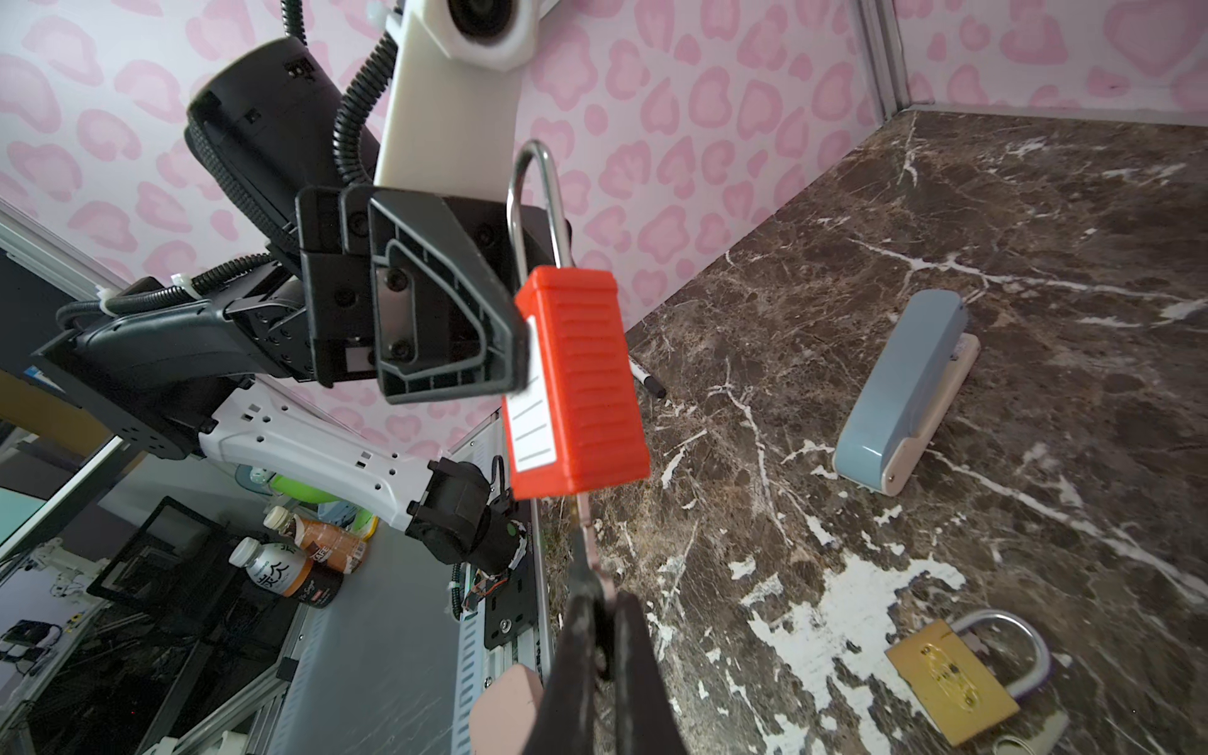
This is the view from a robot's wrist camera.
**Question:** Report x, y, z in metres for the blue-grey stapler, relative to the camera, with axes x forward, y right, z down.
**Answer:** 0.305, 0.219, 0.009

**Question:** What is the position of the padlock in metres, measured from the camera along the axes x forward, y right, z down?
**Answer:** 0.087, -0.005, 0.000

